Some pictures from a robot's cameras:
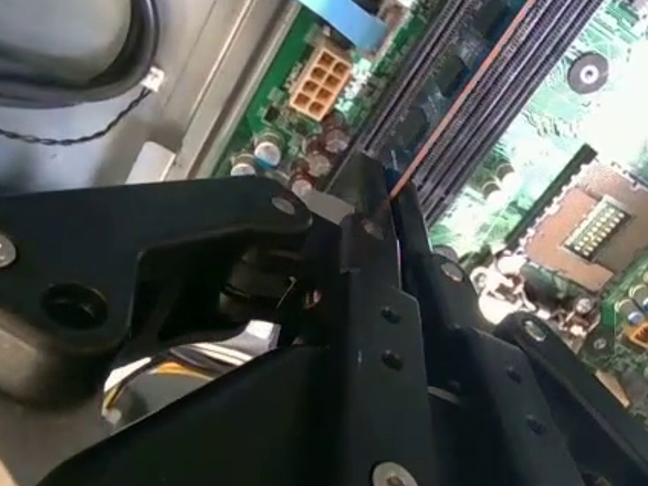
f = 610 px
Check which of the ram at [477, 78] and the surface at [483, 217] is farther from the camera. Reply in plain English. I'd go with the surface at [483, 217].
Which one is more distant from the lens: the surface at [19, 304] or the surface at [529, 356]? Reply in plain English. Looks like the surface at [529, 356].
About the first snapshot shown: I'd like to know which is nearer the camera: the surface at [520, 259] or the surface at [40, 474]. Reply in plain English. It's the surface at [40, 474].
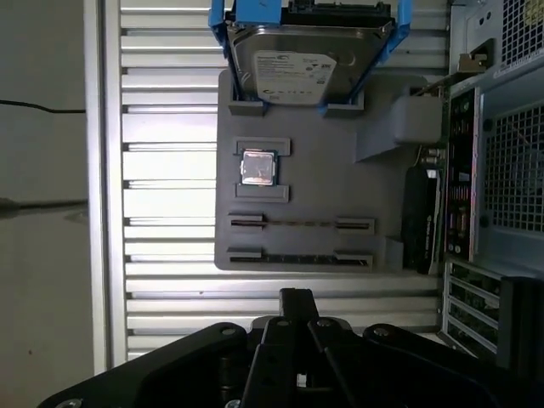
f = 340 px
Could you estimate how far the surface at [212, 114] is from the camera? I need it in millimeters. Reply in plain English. The camera is 350 mm from the surface at [212, 114].
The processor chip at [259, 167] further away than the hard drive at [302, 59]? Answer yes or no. yes
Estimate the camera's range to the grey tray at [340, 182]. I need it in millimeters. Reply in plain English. About 346 mm from the camera.
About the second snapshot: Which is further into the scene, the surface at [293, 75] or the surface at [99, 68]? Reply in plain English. The surface at [99, 68] is further away.
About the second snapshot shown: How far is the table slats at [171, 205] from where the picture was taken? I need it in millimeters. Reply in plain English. Approximately 354 mm.
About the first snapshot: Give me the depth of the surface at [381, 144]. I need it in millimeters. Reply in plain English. 172 mm from the camera.
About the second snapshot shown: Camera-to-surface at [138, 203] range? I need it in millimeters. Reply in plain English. Depth: 353 mm.
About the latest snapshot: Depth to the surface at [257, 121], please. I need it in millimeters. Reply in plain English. 343 mm from the camera.
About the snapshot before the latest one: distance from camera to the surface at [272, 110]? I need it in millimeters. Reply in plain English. The depth is 172 mm.
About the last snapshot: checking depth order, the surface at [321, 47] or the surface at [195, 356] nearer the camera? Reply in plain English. Pretty sure it's the surface at [195, 356].
